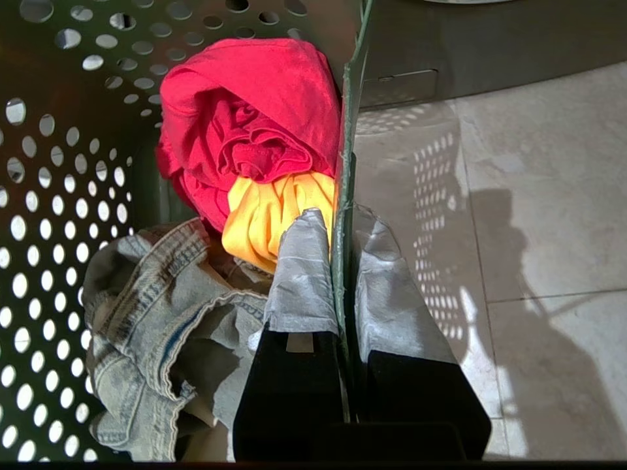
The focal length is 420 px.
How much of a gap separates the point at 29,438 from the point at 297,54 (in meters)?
0.290

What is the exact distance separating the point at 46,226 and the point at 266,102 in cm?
16.2

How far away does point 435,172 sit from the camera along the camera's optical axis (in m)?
0.835

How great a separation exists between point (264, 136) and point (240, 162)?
26 mm

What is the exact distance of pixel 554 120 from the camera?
0.798 m

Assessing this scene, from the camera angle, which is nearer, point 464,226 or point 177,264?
point 177,264

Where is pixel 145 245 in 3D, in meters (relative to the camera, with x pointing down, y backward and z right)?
(0.007, -0.288, -0.118)

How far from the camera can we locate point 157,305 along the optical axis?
273mm

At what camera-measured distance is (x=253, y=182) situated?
31.2cm

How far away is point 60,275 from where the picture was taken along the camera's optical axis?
261 millimetres

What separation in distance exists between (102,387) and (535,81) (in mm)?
835

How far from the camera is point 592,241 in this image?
2.479ft

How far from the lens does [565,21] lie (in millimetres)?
596

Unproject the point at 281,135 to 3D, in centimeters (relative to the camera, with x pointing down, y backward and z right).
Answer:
(-7.2, -30.2, -2.4)

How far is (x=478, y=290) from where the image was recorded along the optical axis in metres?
0.791

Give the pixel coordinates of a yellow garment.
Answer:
(273, 216)

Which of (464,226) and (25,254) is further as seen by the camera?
(464,226)

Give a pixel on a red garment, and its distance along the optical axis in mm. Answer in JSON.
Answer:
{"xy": [253, 123], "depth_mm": 306}

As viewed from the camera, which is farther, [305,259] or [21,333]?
[21,333]
